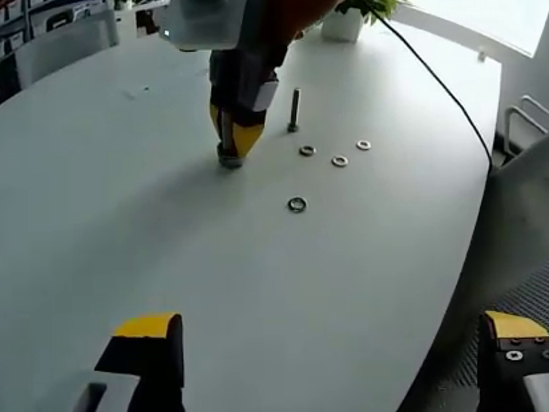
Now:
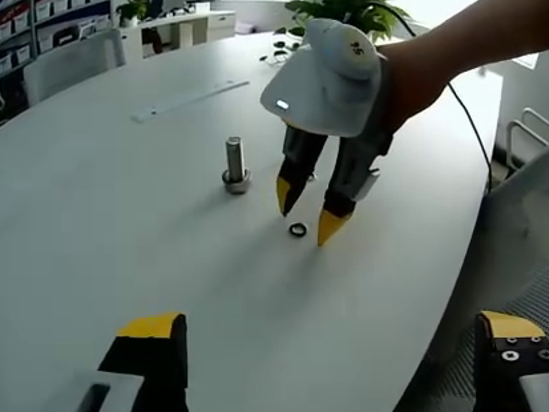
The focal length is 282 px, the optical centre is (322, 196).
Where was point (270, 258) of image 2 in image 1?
[267, 236]
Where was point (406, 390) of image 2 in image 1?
[412, 379]
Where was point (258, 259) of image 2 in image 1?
[254, 238]
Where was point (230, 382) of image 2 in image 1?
[224, 371]
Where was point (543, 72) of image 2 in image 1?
[541, 60]
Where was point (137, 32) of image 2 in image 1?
[132, 15]
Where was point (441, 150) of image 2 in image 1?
[443, 131]
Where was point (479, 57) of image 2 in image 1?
moved
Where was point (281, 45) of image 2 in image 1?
hidden
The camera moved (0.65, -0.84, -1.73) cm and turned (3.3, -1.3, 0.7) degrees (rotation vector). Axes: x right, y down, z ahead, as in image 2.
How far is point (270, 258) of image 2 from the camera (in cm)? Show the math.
Same point in image 1: (267, 236)
Lens distortion: small
Without the rotation = (267, 236) rotated by (-3.3, 1.3, -0.7) degrees = (274, 253)
Disparity in y = 253 - 258 = -5 px, too small to triangulate
Depth by eye ≈ 26.8 cm
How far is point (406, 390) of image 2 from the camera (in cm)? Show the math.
Same point in image 1: (412, 379)
Lens distortion: too large to triangulate
Depth by eye ≈ 18.0 cm
